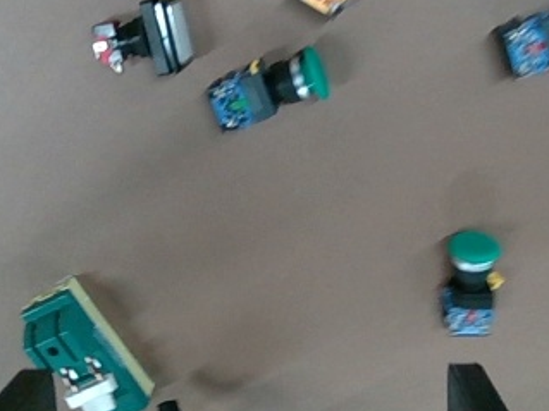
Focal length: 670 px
Is it the switch @ 86,351 or the spot at 185,47 that's closer to the camera?
Answer: spot at 185,47
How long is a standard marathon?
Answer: About 42.2 kilometres
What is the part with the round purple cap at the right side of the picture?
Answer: Its round cap is green, not purple.
Give me the range from the camera to the spot at 23,286. [centimetres]
Answer: 54.3
Can you tell how far the spot at 515,277 is from the camera? [centimetres]
Answer: 52.4
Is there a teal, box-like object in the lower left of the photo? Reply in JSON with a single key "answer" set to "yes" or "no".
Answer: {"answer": "yes"}
Let me know how far beyond the spot at 544,172 the spot at 172,379 sits along the viewing direction. [centimetres]
Answer: 9.2
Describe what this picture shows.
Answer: Several small parts, including two with round green caps and a teal box-like object, lie spread out on a plain brownish-grey surface, with dark gripper fingers at the bottom edge.
